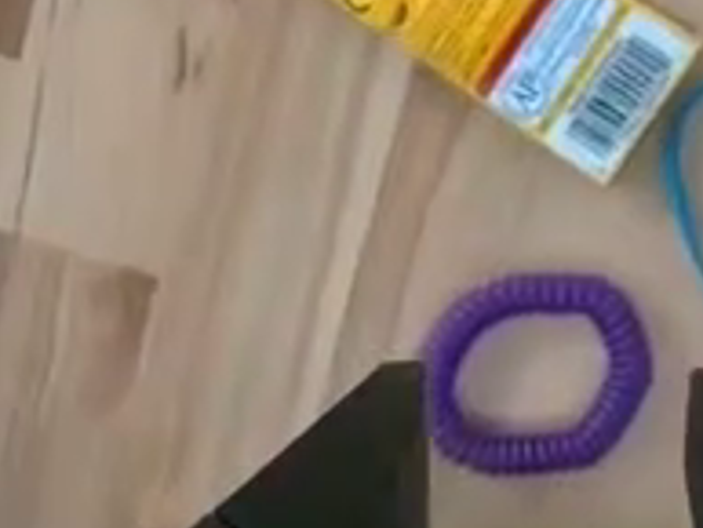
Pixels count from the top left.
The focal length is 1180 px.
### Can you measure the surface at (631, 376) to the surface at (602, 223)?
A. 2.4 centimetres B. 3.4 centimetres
B. 3.4 centimetres

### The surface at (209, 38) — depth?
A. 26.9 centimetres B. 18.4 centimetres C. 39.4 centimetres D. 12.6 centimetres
A. 26.9 centimetres

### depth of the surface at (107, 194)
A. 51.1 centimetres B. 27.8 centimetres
B. 27.8 centimetres

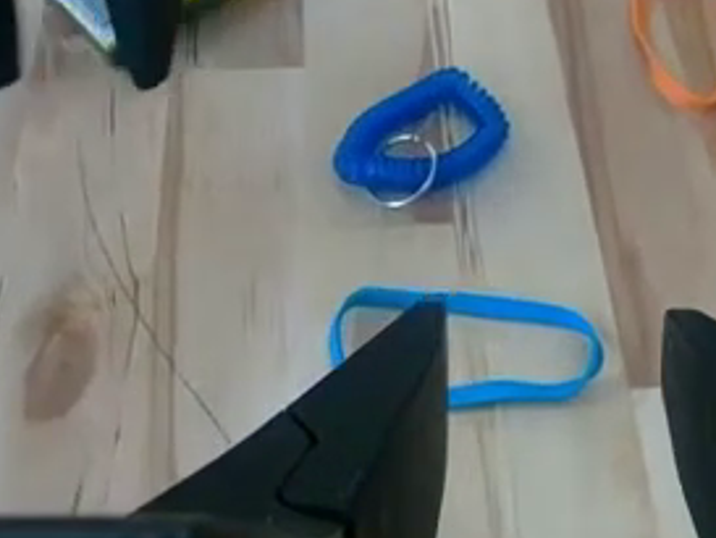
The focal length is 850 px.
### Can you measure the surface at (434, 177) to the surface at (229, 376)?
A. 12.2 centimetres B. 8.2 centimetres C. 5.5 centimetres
B. 8.2 centimetres

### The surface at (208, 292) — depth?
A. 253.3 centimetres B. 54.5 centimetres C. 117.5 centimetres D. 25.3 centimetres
D. 25.3 centimetres

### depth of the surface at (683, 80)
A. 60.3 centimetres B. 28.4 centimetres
B. 28.4 centimetres

